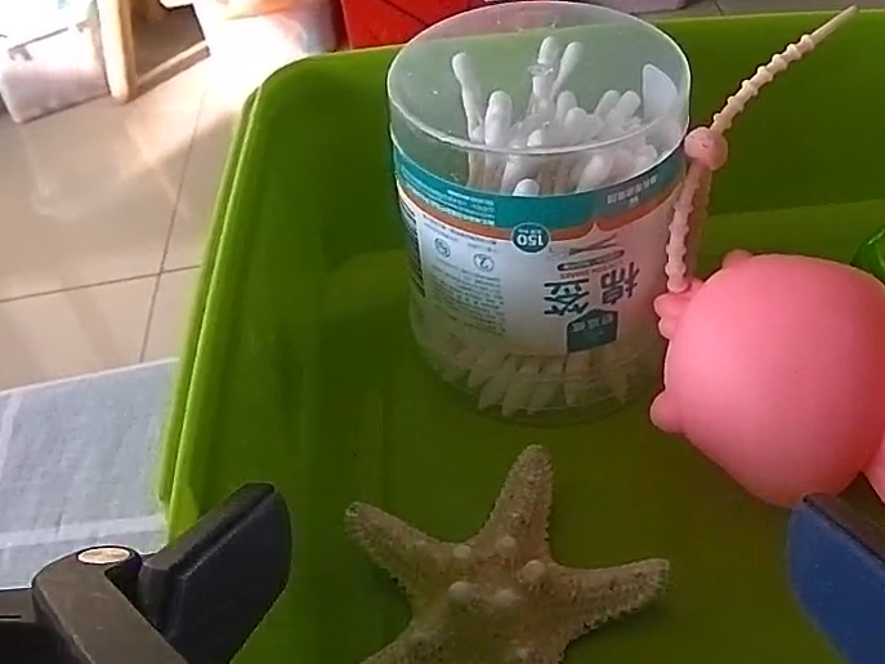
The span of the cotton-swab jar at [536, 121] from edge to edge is 5.8 cm.
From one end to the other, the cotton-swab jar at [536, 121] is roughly 10.0 cm.
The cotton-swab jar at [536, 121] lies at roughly 19.5 cm from the camera.
